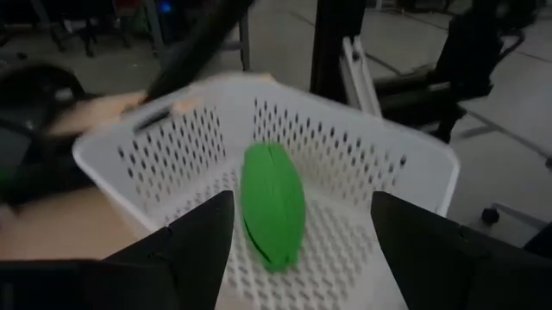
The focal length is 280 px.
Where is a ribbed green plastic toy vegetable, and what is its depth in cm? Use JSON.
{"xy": [272, 197], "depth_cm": 19.0}
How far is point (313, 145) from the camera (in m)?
0.239
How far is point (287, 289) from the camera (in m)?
0.184
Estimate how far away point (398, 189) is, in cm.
20.1
